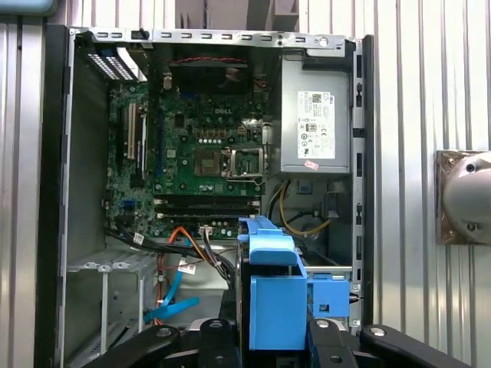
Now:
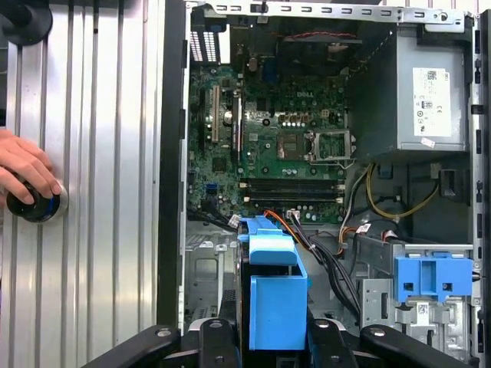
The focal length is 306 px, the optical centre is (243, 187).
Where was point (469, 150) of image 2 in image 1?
[351, 173]
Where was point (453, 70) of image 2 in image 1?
[338, 93]
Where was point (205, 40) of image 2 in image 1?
[110, 61]
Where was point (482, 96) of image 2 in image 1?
[363, 120]
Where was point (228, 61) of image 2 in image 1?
[145, 79]
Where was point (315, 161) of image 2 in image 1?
[231, 177]
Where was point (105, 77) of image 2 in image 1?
[29, 94]
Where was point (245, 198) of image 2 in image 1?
[159, 215]
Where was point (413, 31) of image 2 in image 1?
[299, 55]
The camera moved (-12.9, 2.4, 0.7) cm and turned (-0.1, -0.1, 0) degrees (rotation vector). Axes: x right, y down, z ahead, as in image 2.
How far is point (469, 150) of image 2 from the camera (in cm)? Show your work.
Same point in image 1: (351, 173)
Lens distortion: small
Corrected for the turn = (351, 173) rotated by (0.1, 0.1, 0) degrees = (352, 172)
Disparity in x = 352 - 469 = -117 px
Pixels from centre = 352 - 243 = 109 px
Depth = (focal length × move right - pixels from centre × move ahead) / disparity = (306 × (-12.9) - 109 × 0.7) / (-117) = (-3947.4 - 76.3) / (-117) = -4023.7 / (-117) = 34.4 cm
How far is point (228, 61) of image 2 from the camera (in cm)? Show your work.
Same point in image 1: (145, 79)
Lens distortion: small
Corrected for the turn = (145, 79) rotated by (0.1, 0.1, 0) degrees = (146, 78)
Disparity in x = 146 - 228 = -82 px
Pixels from centre = 146 - 243 = -97 px
Depth = (focal length × move right - pixels from centre × move ahead) / disparity = (306 × (-12.9) - (-97) × 0.7) / (-82) = (-3947.4 - (-67.9)) / (-82) = -3879.5 / (-82) = 47.3 cm
